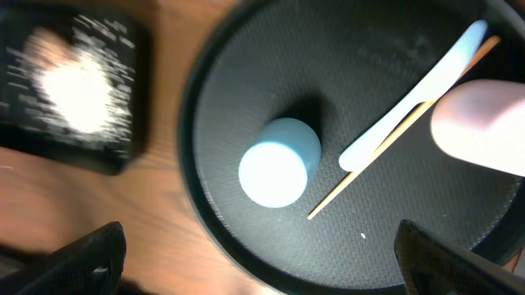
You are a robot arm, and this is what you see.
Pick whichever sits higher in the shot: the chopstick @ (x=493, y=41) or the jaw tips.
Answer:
the chopstick @ (x=493, y=41)
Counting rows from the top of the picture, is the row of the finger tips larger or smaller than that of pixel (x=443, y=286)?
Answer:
smaller
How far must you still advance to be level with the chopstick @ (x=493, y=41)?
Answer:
around 7 inches
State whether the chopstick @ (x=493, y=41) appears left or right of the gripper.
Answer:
right
